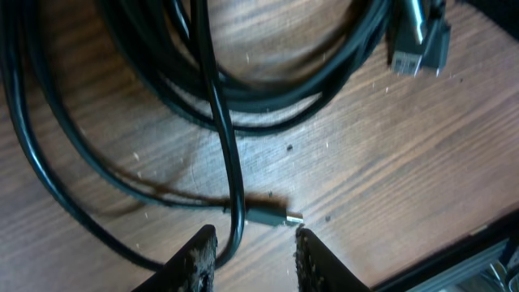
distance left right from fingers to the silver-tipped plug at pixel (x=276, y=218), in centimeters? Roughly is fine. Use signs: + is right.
1
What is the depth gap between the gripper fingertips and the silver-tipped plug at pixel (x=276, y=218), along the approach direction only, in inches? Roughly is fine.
2
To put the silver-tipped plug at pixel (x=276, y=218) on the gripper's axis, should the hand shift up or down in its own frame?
down
